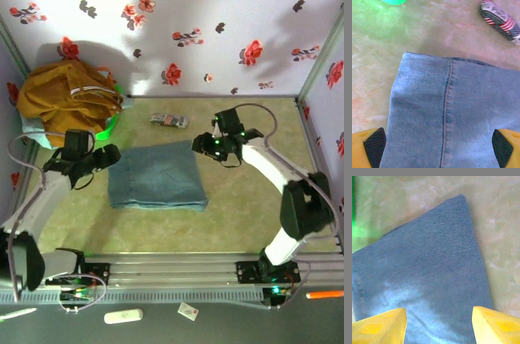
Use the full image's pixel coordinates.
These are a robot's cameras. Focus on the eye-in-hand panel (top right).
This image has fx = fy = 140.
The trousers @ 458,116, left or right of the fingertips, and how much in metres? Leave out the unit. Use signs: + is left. -0.030
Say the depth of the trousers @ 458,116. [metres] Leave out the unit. 0.212
